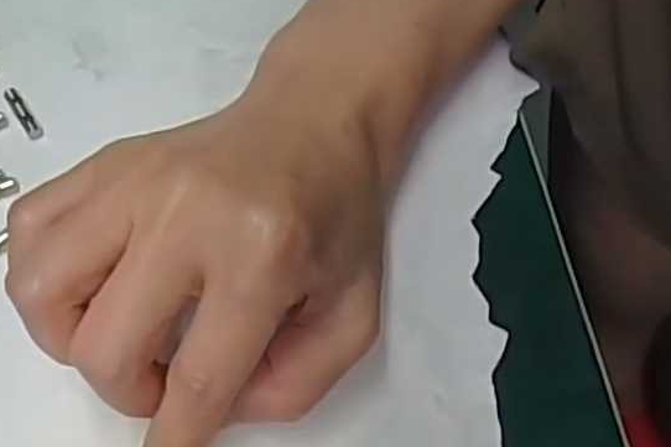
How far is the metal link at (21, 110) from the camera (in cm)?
26.6
